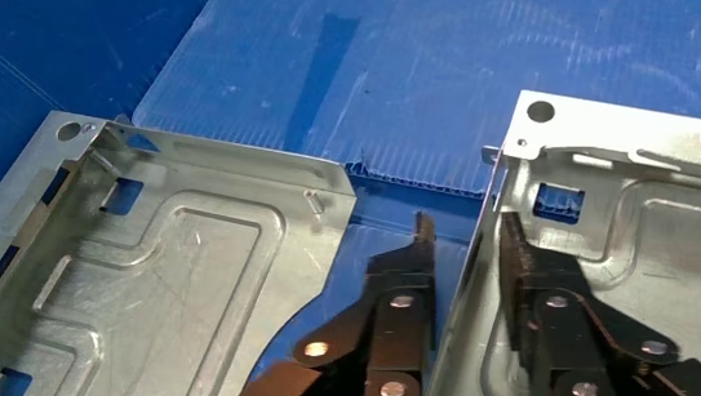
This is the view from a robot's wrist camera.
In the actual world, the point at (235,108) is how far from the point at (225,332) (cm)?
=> A string stretched from the point at (235,108) to the point at (225,332) would measure 9.4 cm.
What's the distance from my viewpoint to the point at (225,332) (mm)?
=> The distance between the lens and the point at (225,332) is 187 mm.
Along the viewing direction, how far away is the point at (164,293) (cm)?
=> The point at (164,293) lies at roughly 20.0 cm from the camera.
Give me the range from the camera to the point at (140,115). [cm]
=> In this image, the depth of the point at (140,115) is roughly 25.1 cm.
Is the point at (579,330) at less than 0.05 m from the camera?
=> Nope
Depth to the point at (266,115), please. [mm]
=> The estimated depth of the point at (266,115) from the camera is 232 mm.
